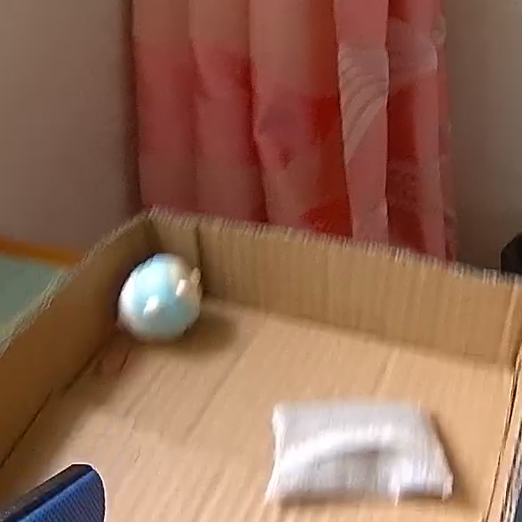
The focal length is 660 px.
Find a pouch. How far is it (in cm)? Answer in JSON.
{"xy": [359, 451], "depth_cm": 30.9}
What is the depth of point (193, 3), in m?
0.655
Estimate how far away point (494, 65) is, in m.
0.991
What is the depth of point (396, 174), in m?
0.878
